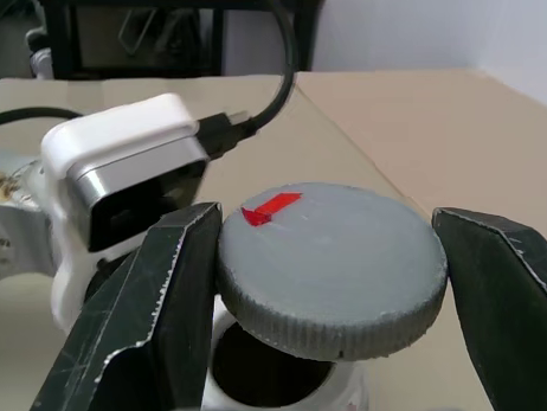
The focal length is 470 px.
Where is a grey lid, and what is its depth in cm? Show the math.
Pixel: (340, 278)
Opposite edges: (220, 265), (445, 279)
Apparent size = √((445 - 220)² + (279 - 265)²) = 225 px
True size ≈ 4.3 cm
Depth = focal length · true size / apparent size = 470 · 4.3 / 225 = 9.0 cm
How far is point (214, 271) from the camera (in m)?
0.10
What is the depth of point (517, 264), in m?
0.07
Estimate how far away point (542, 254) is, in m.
0.07
